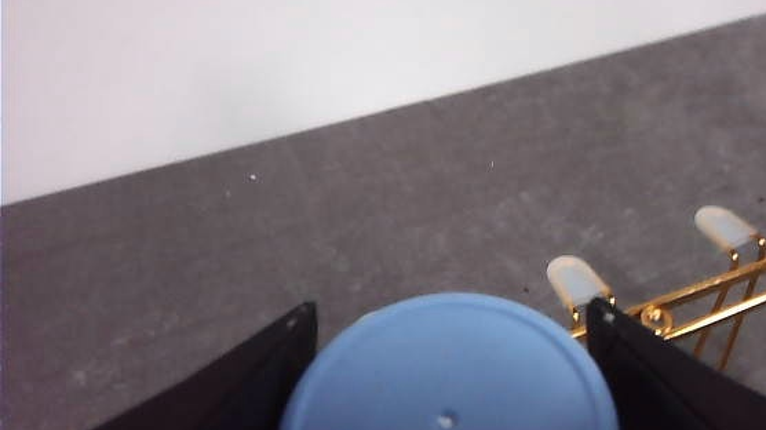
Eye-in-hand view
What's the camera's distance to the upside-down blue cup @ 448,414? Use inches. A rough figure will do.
Depth: 4 inches.
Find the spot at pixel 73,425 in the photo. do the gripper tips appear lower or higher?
In the photo, the gripper tips appear higher than the spot at pixel 73,425.
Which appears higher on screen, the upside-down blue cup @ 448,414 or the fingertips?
In the frame, the fingertips appear higher than the upside-down blue cup @ 448,414.
